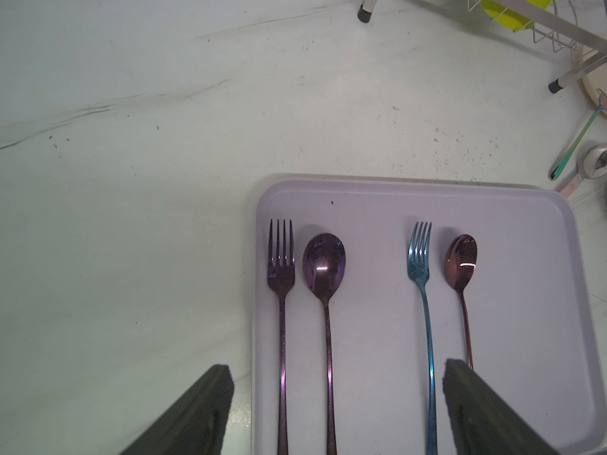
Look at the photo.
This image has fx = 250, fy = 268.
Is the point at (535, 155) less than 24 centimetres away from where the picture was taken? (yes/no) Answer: no
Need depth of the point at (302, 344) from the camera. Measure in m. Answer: The range from the camera to the point at (302, 344) is 0.220 metres.
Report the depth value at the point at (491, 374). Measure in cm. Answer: The distance from the camera to the point at (491, 374) is 25.2 centimetres.
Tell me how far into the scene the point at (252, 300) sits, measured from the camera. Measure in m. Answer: The camera is separated from the point at (252, 300) by 0.213 metres.
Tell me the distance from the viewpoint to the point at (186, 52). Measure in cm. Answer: The point at (186, 52) lies at roughly 24.9 centimetres from the camera.
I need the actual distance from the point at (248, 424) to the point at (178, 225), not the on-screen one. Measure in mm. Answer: The distance from the point at (248, 424) to the point at (178, 225) is 159 millimetres.
